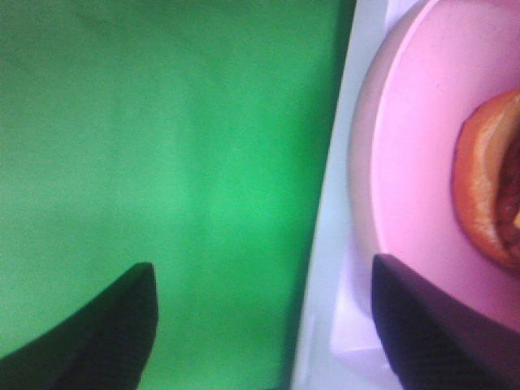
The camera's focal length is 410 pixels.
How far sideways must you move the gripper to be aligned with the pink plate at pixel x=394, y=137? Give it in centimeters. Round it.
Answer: 7 centimeters to the right
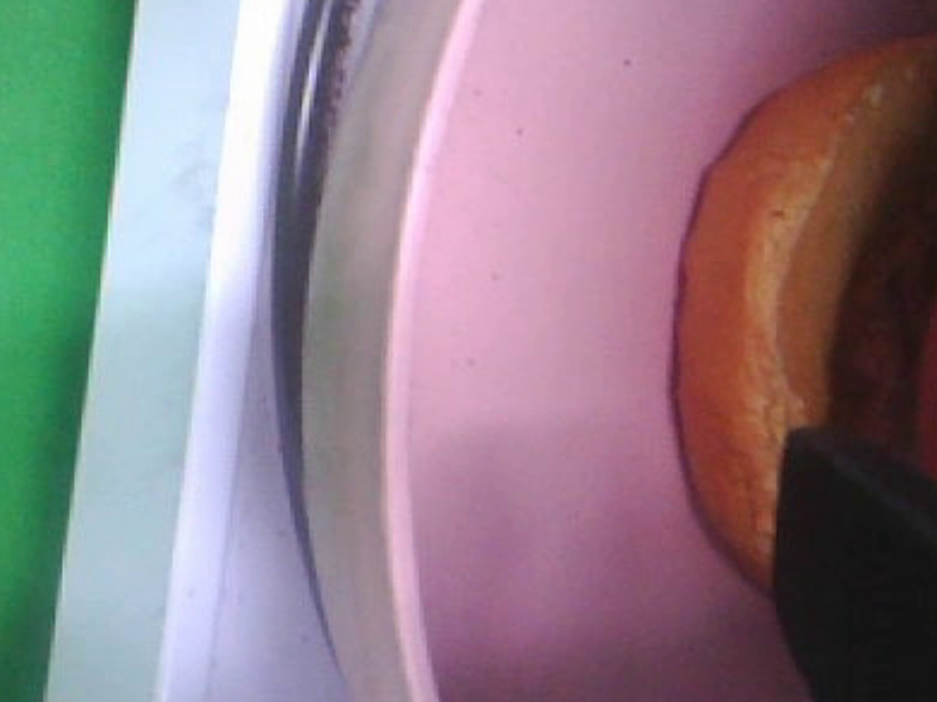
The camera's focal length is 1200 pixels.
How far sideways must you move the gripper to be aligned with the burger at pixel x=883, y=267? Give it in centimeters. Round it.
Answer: 9 centimeters to the right
